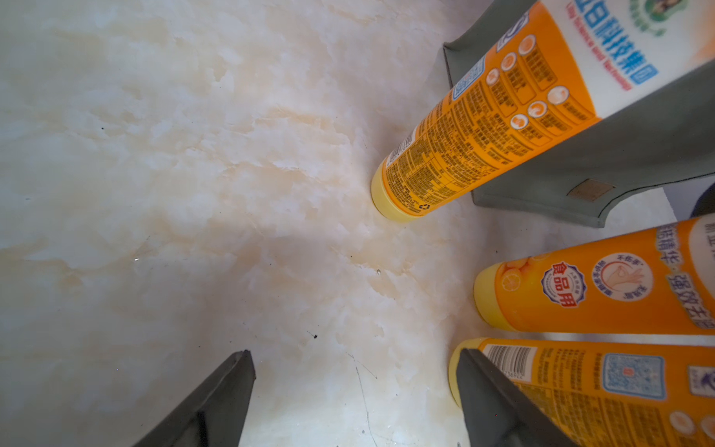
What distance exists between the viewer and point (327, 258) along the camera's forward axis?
18.5cm

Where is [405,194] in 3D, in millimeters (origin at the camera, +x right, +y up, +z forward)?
(34, 19, 184)

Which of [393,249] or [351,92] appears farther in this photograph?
[351,92]

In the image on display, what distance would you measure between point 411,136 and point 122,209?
6.80 inches

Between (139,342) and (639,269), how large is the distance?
0.843 feet

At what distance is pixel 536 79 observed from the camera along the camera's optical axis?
0.104 m

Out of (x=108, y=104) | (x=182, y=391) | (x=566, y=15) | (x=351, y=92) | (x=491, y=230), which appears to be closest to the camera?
(x=566, y=15)

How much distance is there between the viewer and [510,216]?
292 millimetres

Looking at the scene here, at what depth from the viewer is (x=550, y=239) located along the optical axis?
31.3cm

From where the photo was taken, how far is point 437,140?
0.487 ft

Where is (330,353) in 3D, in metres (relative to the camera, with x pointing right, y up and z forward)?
(-0.017, -0.077, 0.167)

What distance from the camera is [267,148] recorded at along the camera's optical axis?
0.621ft

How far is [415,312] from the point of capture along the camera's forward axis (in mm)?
203

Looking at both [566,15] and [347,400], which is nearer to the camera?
[566,15]

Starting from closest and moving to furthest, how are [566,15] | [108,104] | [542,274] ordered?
[566,15]
[108,104]
[542,274]

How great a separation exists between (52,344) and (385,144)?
0.238 meters

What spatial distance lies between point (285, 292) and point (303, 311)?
0.052 ft

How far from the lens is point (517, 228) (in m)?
0.291

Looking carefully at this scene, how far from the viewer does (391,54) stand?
0.288 meters

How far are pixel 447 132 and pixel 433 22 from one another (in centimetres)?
29.9

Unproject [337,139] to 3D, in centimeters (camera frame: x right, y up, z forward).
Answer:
(-1.7, 6.7, 22.0)

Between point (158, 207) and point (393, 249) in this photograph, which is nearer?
point (158, 207)

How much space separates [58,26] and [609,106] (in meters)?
0.289
